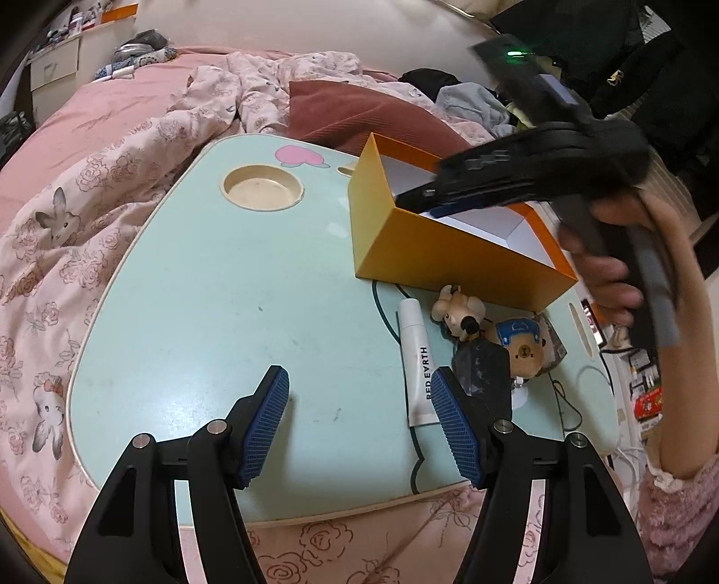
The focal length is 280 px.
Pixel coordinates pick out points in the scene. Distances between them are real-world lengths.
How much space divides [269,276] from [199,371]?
77 millimetres

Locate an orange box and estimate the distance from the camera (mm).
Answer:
(450, 261), 189 mm

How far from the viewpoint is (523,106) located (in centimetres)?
10.1

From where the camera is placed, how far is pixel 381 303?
195mm

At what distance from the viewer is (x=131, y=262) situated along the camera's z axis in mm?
137

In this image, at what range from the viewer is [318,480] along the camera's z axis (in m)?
0.12

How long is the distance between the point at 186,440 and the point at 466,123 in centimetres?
120.8

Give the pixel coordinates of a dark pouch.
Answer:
[483, 371]

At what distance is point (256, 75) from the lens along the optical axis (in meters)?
0.47

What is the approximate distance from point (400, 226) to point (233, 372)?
12.7 centimetres

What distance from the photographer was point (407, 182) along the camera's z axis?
0.27 meters

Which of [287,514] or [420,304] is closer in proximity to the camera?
[287,514]

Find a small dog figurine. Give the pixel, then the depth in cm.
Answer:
[459,310], 18.4 cm

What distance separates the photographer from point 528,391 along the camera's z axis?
0.20 meters

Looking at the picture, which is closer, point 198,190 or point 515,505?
point 515,505

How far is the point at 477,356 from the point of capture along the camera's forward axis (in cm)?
16.1

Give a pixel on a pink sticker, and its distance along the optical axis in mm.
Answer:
(299, 155), 271 mm

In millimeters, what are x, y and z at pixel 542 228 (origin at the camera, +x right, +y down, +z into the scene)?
(233, -91, 282)

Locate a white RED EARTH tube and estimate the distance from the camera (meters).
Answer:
[420,364], 0.161 meters

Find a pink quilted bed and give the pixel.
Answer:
(90,189)

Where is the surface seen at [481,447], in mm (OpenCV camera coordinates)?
(36, 42, 66)

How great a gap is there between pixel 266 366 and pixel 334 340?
4.4 centimetres
